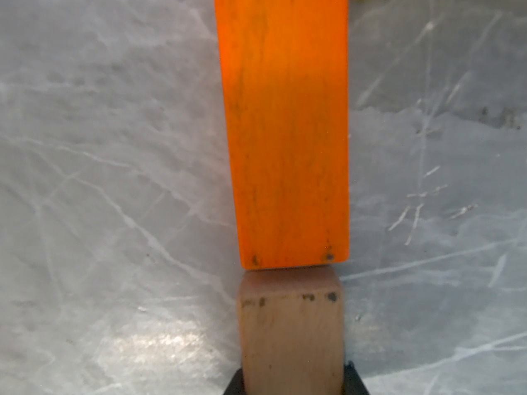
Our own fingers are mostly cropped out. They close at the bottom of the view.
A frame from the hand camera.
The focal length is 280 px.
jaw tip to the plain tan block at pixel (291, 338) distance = 0.03 metres.
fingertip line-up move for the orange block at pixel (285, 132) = Left: 0.00 metres, up: 0.08 metres.
